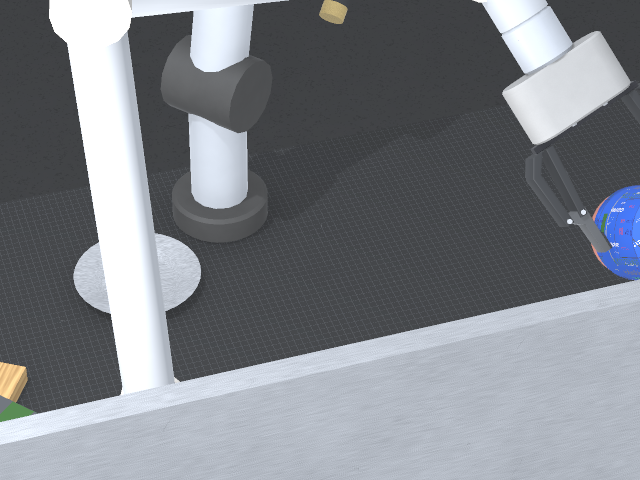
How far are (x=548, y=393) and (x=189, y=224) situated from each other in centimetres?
86.4

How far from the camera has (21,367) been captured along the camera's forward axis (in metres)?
1.98

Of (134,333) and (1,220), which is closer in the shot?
(134,333)

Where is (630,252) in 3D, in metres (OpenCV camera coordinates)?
(0.270, 0.011, 1.635)

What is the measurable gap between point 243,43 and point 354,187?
0.29 meters

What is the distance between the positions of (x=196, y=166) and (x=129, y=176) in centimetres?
56.9

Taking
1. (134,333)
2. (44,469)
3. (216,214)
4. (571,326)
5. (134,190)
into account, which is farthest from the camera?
(216,214)

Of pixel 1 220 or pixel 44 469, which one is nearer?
pixel 44 469

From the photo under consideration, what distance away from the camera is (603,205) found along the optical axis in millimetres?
1714

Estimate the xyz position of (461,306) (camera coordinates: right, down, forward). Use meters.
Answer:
(0.157, 0.074, 2.091)

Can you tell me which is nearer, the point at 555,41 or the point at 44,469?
the point at 44,469

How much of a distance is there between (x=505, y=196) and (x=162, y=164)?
115.0 centimetres

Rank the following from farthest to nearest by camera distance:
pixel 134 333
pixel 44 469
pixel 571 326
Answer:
pixel 134 333
pixel 571 326
pixel 44 469

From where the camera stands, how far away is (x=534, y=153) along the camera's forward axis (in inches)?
65.43

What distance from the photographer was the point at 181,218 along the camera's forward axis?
7.105 feet

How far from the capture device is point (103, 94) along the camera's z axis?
1.51m

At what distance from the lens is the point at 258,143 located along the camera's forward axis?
3323 millimetres

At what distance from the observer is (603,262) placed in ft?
5.64

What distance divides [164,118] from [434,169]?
118.3 centimetres

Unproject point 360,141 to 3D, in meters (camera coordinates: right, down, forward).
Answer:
(0.050, -0.121, 2.317)

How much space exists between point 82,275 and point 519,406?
2.785 ft

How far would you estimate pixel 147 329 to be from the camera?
167.9 centimetres

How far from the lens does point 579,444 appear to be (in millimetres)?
1415
